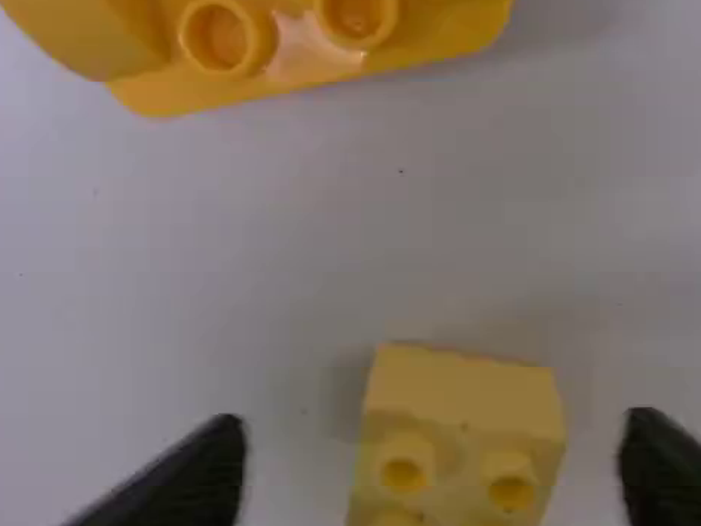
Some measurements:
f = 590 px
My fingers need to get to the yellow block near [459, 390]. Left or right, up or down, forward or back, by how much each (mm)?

3 millimeters to the right, 8 millimeters up and 4 millimeters forward to reach the yellow block near [459, 390].

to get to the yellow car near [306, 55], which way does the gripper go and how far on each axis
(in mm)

About 16 millimeters to the left, 62 millimeters up and 0 millimeters back.

